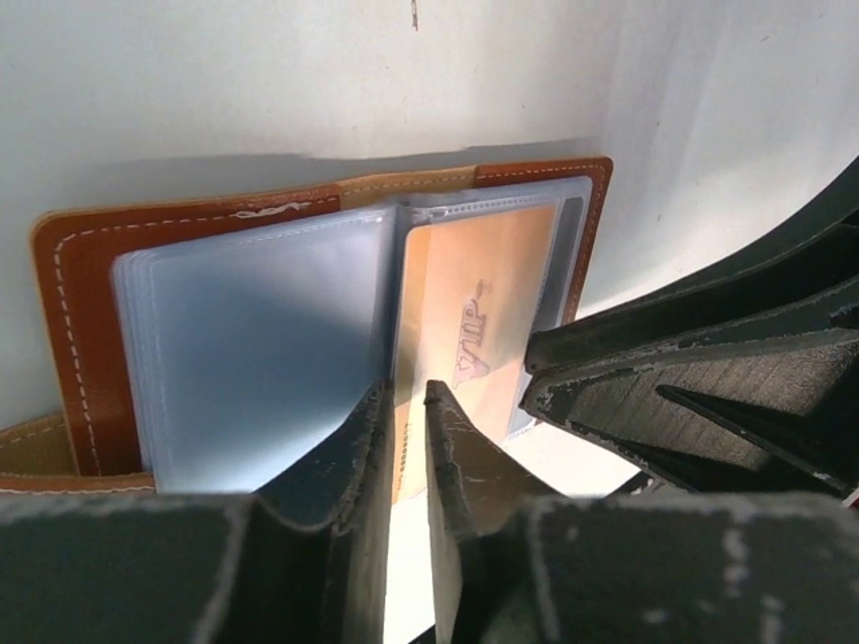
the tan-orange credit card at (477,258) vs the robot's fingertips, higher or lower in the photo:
higher
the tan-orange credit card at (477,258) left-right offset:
1.8 cm to the right
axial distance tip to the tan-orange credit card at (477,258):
2.7 cm
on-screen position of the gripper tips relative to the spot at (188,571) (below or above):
above
